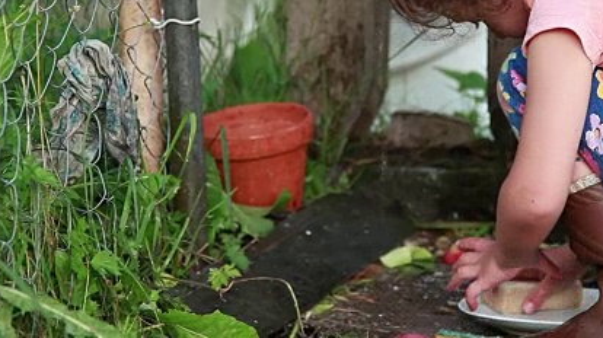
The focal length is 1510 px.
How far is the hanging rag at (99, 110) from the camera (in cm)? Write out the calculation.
Endpoints: (77, 41), (81, 175)
Physical size ≈ 23.8 cm
Size in the image = √((81 - 77)² + (175 - 41)²) = 134 px
Distance from the camera = focal length × physical size / size in the image = 1510 × 23.8 / 134 = 268.2 cm
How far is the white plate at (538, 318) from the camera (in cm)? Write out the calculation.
Endpoints: (457, 307), (599, 295)
Physical size ≈ 27.2 cm
Size in the image = √((599 - 457)² + (307 - 295)²) = 143 px
Distance from the camera = focal length × physical size / size in the image = 1510 × 27.2 / 143 = 287.2 cm
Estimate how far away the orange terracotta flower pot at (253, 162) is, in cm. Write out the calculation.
Endpoints: (203, 135), (313, 135)
Physical size ≈ 25.2 cm
Size in the image = 313 - 203 = 110 px
Distance from the camera = focal length × physical size / size in the image = 1510 × 25.2 / 110 = 345.9 cm
